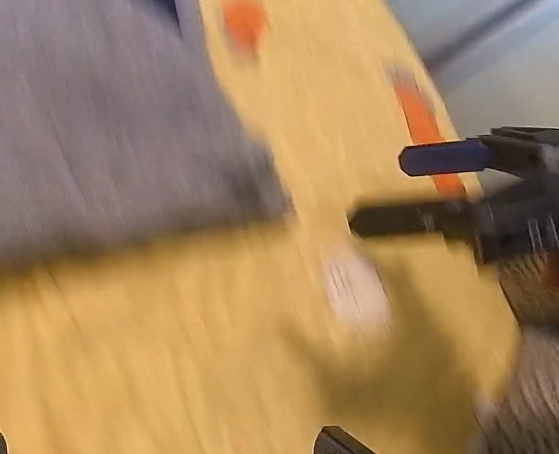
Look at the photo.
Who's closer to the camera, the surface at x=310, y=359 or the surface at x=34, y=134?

The surface at x=34, y=134

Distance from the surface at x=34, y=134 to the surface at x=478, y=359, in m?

0.415 metres

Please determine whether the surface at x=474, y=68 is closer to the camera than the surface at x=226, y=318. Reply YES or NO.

NO

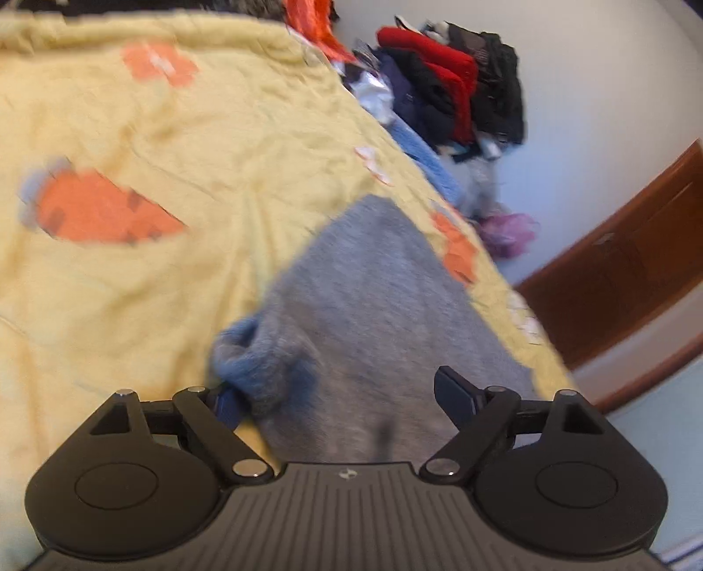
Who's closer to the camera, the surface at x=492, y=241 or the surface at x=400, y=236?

The surface at x=400, y=236

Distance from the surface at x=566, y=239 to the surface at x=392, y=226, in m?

2.131 metres

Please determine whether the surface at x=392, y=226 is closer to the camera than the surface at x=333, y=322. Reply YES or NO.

NO

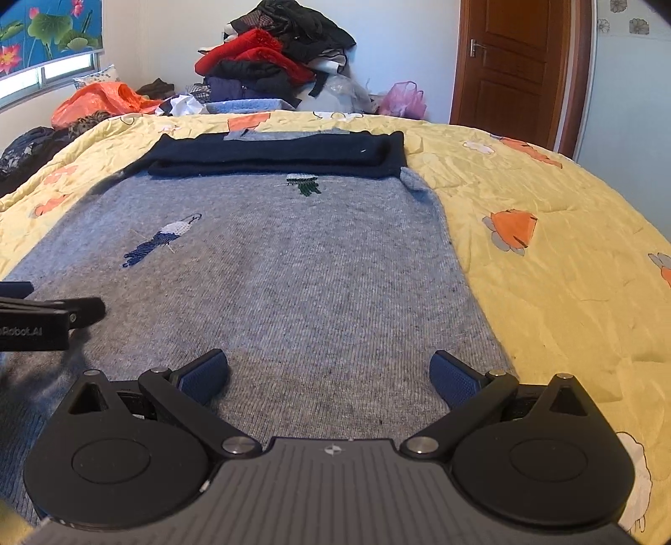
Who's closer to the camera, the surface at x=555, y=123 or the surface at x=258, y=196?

The surface at x=258, y=196

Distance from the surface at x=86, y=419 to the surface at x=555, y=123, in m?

2.777 metres

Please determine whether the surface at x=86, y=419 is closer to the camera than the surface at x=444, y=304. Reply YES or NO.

YES

